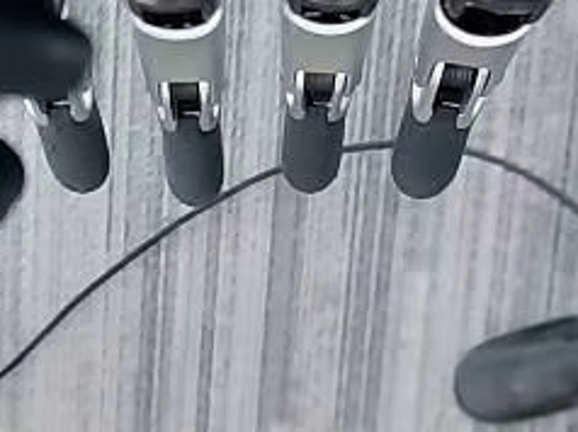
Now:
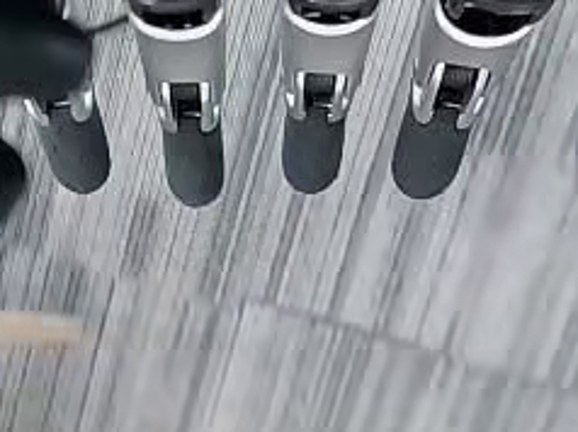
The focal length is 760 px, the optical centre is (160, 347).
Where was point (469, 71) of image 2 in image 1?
on the gripper
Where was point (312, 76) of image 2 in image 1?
on the gripper
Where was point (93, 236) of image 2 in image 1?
out of view
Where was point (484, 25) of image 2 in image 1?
on the gripper
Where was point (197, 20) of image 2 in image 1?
on the gripper
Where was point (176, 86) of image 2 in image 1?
on the gripper
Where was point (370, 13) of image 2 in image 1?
on the gripper
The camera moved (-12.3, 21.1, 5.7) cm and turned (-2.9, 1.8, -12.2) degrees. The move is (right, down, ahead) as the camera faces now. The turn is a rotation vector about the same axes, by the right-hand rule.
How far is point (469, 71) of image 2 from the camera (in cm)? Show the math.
Match in image 1: it moves with the camera, so can't triangulate
Estimated depth ≈ 13.5 cm
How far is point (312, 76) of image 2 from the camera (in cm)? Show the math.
Match in image 1: it moves with the camera, so can't triangulate
Estimated depth ≈ 15.4 cm
